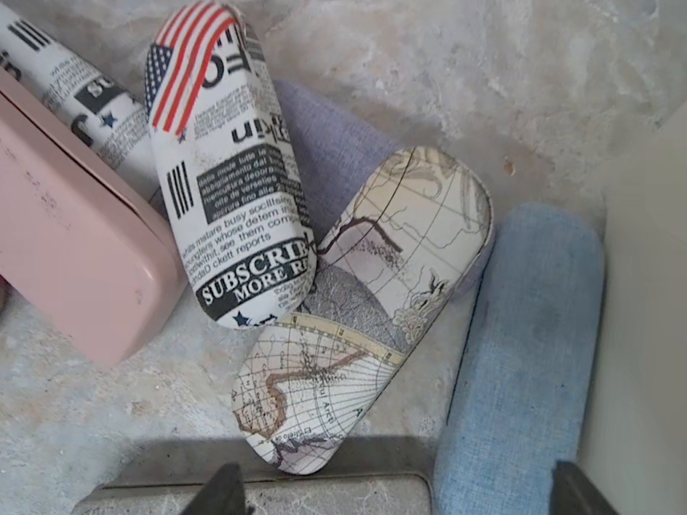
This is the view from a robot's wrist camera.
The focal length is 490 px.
Q1. distance from camera to the flag motif @ (182, 49)?
A1. about 24.9 centimeters

Q2. Actual length of the flag motif @ (182, 49), please.
A2. about 6.5 centimeters

